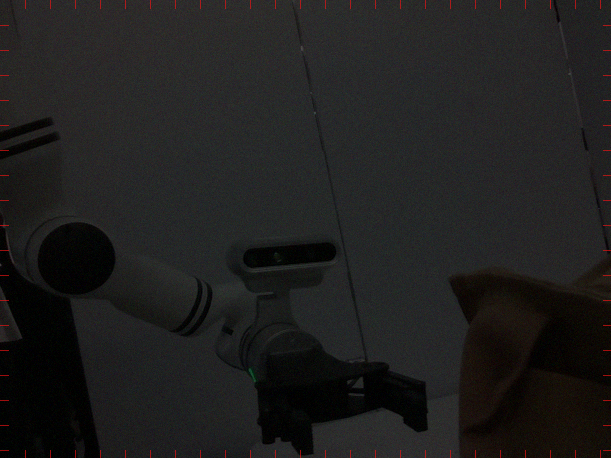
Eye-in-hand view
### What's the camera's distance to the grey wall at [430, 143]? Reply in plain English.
It's about 34.3 inches away.

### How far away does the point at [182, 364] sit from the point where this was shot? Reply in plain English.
About 32.4 inches from the camera.

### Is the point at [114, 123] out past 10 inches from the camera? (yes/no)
yes

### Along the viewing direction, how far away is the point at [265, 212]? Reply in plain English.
The depth is 33.1 inches.

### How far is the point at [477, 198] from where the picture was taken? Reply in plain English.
The point at [477, 198] sits about 34.5 inches away.

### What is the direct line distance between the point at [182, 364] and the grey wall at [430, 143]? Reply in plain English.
Around 19.1 inches.

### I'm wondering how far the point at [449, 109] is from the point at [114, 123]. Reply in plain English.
Around 19.3 inches.

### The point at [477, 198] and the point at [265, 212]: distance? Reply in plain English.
Approximately 12.6 inches.

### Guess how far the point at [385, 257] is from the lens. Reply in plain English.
Somewhere near 33.7 inches.

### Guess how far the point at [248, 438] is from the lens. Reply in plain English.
I'd say 32.7 inches.

